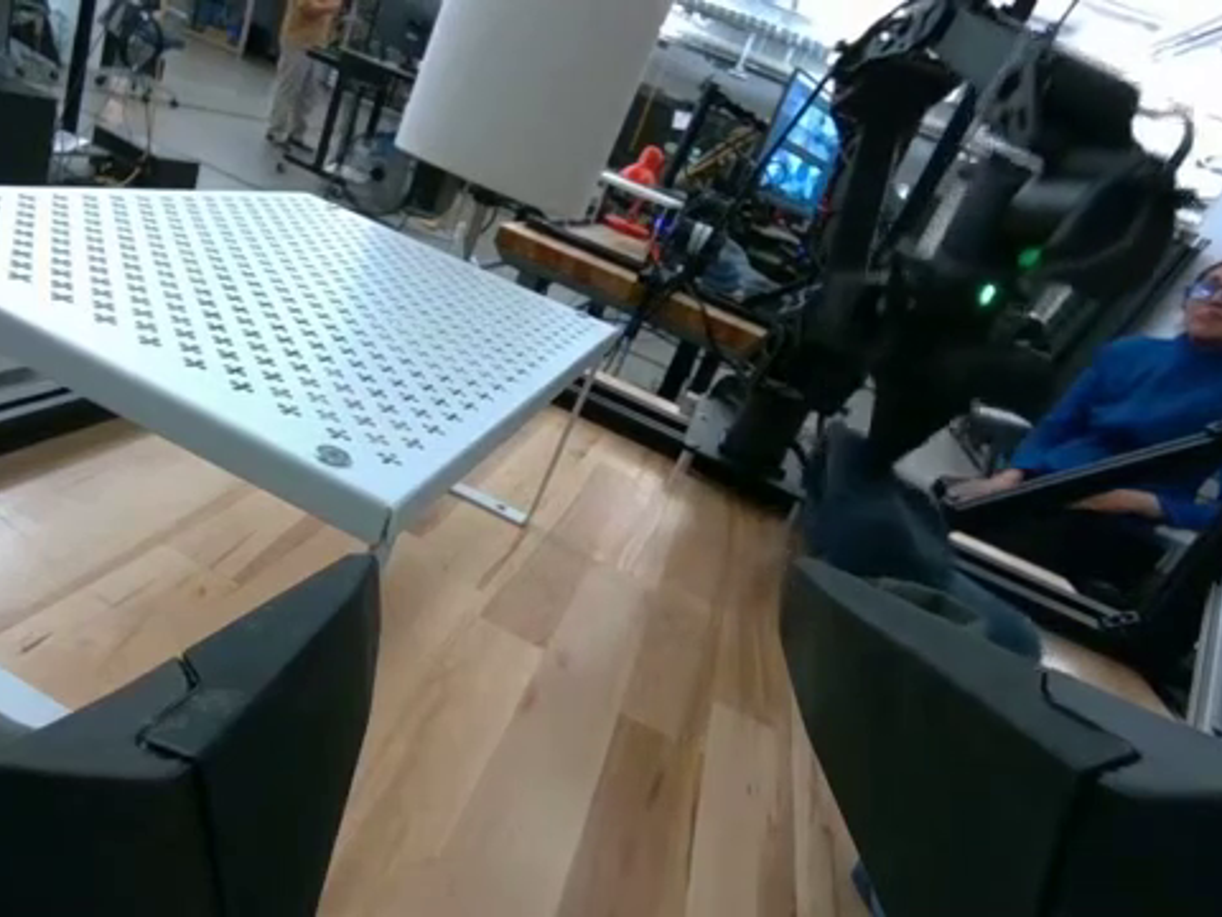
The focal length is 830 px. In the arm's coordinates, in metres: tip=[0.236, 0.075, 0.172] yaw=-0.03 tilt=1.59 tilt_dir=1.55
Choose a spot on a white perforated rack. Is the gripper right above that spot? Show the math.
White perforated rack: pixel (197, 291)
Where the gripper would land: below the picture
Gap right in the picture ≈ -0.121 m
Gap up in the picture ≈ 0.204 m
Picture right, in the arm's axes = (cos(yaw), sin(yaw)) = (cos(-0.03), sin(-0.03)) = (1.000, -0.030)
Picture up, in the arm's axes = (-sin(yaw), cos(yaw)) = (0.030, 1.000)
Move = gap right × picture right + gap up × picture up = -0.121 × (1.000, -0.030) + 0.204 × (0.030, 1.000) = (-0.115, 0.208) m
Goal = tip + move = (0.236, 0.075) + (-0.115, 0.208) = (0.121, 0.283) m
Distance to move = √((-0.115)² + 0.208²) = 0.238 m
Lined up (within 0.02 m)? 0.238 ≥ 0.02, so no
